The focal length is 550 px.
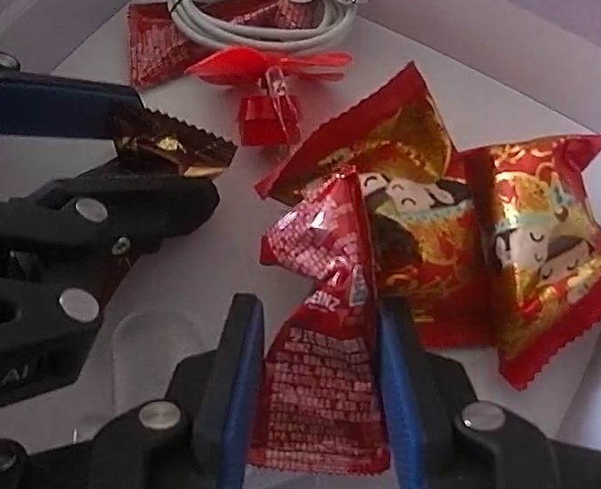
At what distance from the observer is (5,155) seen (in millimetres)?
177

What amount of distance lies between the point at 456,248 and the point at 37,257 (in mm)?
95

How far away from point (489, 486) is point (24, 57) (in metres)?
0.195

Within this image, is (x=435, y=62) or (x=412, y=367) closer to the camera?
(x=412, y=367)

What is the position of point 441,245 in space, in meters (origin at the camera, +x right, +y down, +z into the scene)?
(0.034, 0.001, 0.130)

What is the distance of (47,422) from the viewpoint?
14.1cm

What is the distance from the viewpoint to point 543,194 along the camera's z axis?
0.127 m

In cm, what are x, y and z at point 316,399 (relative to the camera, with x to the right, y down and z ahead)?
(0.3, 3.3, 11.3)

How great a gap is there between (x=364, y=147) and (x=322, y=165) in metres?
0.012

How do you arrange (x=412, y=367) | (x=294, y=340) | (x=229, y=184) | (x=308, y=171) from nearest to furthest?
(x=412, y=367) → (x=294, y=340) → (x=308, y=171) → (x=229, y=184)

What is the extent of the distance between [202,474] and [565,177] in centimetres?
11.0

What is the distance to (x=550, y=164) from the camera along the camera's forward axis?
0.128 metres

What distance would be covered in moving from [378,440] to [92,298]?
0.066 metres

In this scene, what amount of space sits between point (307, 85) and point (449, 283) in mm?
83

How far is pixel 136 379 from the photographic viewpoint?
146mm

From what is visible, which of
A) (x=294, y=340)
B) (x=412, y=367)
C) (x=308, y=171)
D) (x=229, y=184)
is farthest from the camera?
(x=229, y=184)

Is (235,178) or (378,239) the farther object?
(235,178)

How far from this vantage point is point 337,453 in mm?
110

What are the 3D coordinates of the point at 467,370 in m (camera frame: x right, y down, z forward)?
(0.045, 0.035, 0.142)

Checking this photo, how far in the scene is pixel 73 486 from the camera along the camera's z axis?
7.1 cm

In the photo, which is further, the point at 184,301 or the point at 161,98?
the point at 161,98

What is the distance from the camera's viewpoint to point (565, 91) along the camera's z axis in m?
0.165

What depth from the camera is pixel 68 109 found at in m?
0.145
